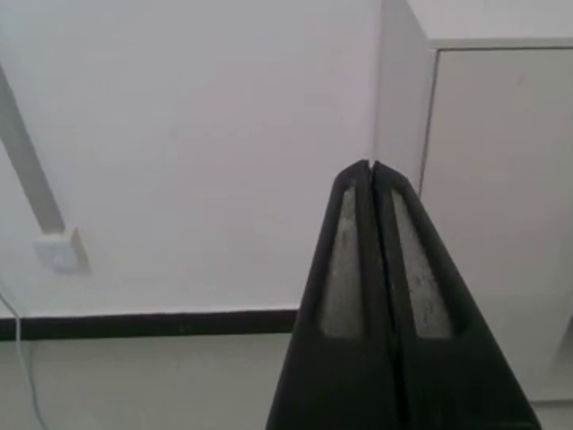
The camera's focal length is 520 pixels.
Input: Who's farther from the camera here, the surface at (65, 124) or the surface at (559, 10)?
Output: surface at (65, 124)
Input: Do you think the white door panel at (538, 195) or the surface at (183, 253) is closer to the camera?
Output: white door panel at (538, 195)
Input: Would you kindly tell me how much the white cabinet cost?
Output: Can't tell its price from the photo
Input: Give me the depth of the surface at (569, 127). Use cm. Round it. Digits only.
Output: 50
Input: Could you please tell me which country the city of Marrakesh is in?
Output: Marrakesh is in Morocco.
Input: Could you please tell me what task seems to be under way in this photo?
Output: No clear task; the gripper looks idle
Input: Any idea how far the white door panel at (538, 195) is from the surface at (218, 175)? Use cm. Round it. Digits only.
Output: 51
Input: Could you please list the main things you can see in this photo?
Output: Black gripper fingers, white wall, white cabinet, dark baseboard, floor, white wall box, cable
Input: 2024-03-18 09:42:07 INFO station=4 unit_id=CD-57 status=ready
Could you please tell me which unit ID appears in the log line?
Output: The unit ID in the log line is CD-57.
